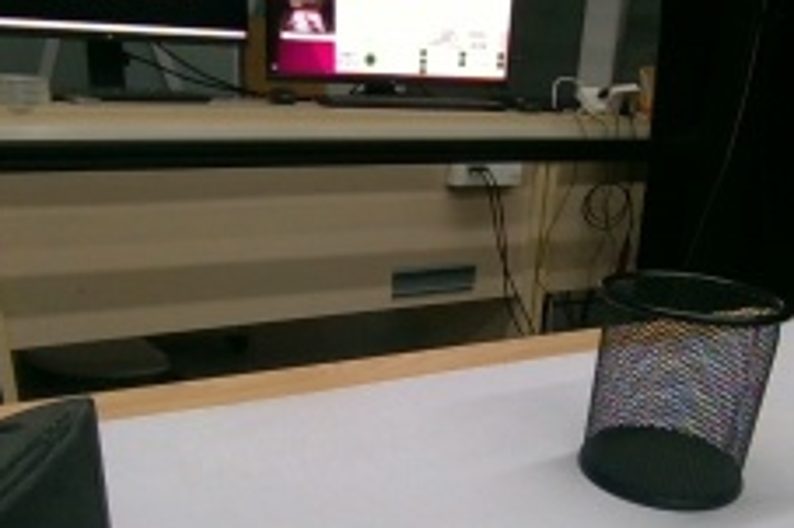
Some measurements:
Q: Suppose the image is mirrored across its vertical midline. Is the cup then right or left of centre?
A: Left.
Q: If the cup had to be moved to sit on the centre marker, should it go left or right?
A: Left.
